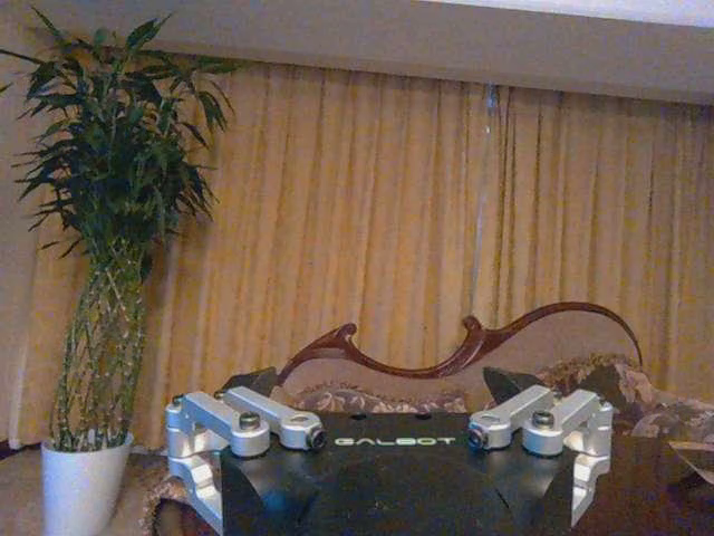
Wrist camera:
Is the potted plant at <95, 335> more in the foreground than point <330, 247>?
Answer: Yes
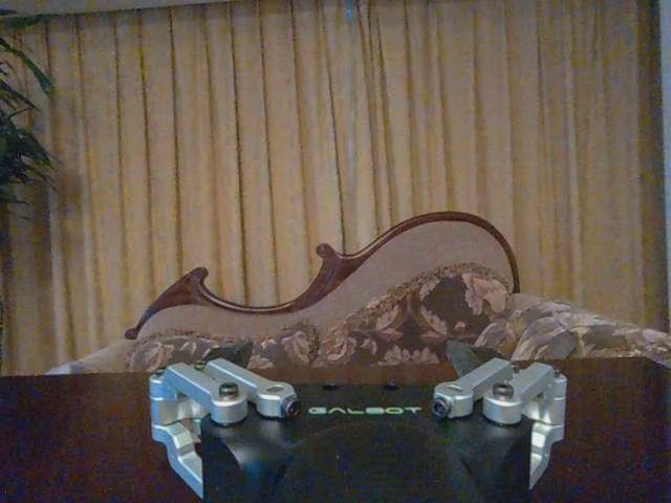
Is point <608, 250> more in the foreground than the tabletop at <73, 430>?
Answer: No
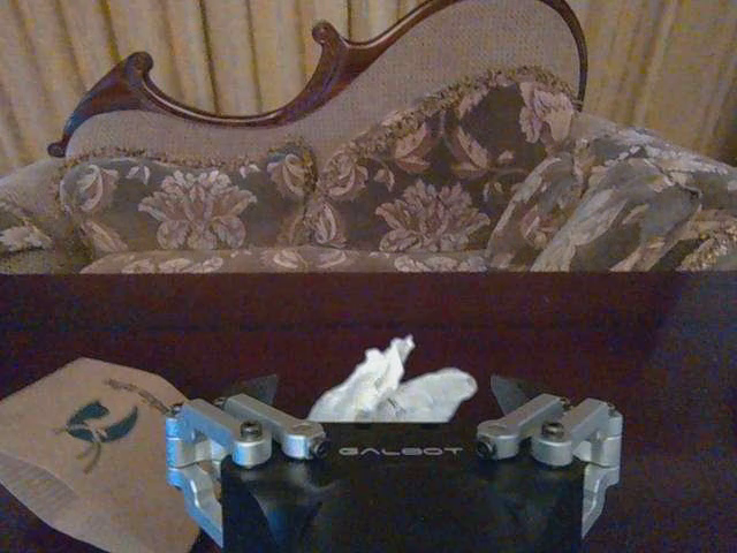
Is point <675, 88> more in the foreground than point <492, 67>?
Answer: No
